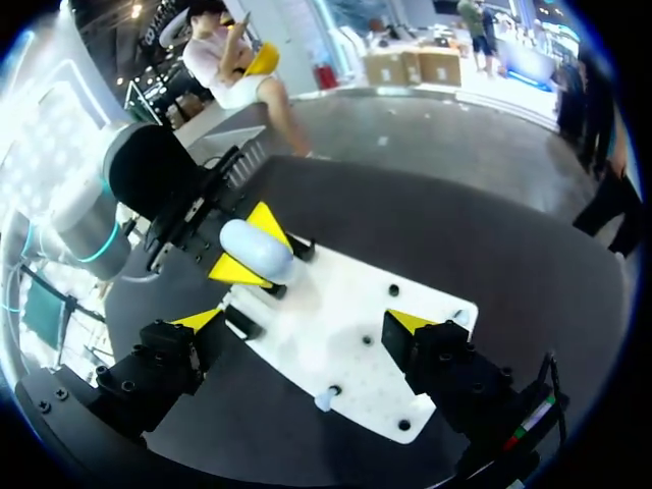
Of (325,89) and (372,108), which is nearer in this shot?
(372,108)

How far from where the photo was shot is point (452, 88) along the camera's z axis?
1731 mm

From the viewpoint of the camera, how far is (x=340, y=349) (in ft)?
0.657

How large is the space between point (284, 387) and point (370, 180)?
0.319 metres

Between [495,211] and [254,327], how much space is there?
355mm

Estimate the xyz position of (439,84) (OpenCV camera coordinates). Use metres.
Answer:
(1.597, -1.950, 1.855)

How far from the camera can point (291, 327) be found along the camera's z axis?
0.232 meters

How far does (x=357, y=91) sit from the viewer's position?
2445 mm

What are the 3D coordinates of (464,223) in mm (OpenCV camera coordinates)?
(198, -19, 234)

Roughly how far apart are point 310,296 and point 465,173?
1442 millimetres

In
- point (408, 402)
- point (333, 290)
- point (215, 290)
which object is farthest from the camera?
point (215, 290)

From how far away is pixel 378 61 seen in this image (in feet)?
6.401

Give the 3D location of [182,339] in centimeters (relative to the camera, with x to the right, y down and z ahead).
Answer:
(-5.0, 3.9, 6.5)

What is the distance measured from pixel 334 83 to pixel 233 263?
11.639ft

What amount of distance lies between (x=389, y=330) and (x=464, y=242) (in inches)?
7.57

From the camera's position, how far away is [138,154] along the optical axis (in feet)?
0.369

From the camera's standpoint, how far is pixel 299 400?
0.183 metres

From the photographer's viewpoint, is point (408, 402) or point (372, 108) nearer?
point (408, 402)

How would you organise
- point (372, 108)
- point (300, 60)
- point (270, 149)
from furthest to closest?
point (300, 60), point (372, 108), point (270, 149)

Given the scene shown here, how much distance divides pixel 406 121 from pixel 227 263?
213.8 centimetres

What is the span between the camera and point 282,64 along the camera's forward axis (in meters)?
2.430

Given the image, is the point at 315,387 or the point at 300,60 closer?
the point at 315,387

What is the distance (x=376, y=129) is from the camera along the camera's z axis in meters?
1.752
